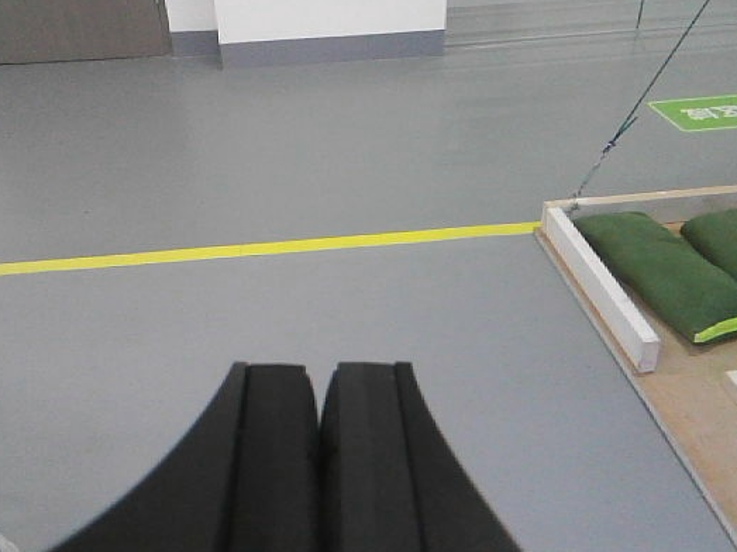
Question: How much extra distance from the camera does the surface at [45, 100] have compared with the surface at [730, 227]?
Answer: roughly 1.05 meters

Question: Now find how far the surface at [705, 418] is from the surface at [705, 361].
Answer: roughly 0.15 meters

Question: Less than 2 meters between the lens and the surface at [224, 24]? (yes/no)
Answer: no

Question: Which one is deeper in the image, the surface at [37, 255] or the surface at [705, 361]?
Answer: the surface at [37, 255]

Question: Which sits closer to the camera, the surface at [423, 206] or the surface at [705, 418], in this frame?
Answer: the surface at [705, 418]

Question: What is the distance between the surface at [730, 227] and the surface at [37, 255], measured point to point?
Answer: roughly 1.68 meters

